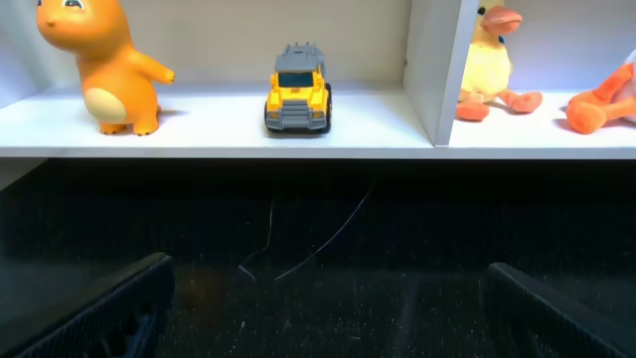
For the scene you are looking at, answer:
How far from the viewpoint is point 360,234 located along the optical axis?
333 millimetres

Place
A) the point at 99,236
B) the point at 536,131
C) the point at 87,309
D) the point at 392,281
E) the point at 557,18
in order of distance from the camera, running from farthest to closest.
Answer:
the point at 557,18 → the point at 99,236 → the point at 536,131 → the point at 392,281 → the point at 87,309

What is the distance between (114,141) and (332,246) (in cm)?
24.2

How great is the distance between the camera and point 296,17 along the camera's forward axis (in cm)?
40.5

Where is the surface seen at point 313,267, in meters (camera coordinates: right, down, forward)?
(0.002, 0.081, 0.299)

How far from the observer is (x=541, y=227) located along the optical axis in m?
0.331

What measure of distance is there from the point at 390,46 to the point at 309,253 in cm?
28.5

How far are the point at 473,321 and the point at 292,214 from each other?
7.90 inches

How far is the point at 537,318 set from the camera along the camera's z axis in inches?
2.89

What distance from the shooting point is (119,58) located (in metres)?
0.292

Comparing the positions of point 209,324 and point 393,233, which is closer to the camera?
point 209,324

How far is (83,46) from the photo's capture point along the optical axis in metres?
0.267

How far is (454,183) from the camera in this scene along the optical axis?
0.402 metres

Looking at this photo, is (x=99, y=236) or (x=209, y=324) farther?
(x=99, y=236)

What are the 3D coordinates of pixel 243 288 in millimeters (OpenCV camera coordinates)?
(-58, 95, 281)

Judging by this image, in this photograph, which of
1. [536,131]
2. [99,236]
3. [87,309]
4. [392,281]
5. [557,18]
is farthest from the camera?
[557,18]

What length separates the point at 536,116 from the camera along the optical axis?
1.082 feet

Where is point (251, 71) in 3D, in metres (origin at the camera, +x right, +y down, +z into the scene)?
(-0.083, -0.152, 0.451)

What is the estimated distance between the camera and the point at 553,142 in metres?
0.285

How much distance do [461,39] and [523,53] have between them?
0.711 ft

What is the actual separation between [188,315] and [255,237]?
10.0cm

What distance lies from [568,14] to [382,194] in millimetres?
298

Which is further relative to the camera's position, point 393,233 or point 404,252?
point 393,233
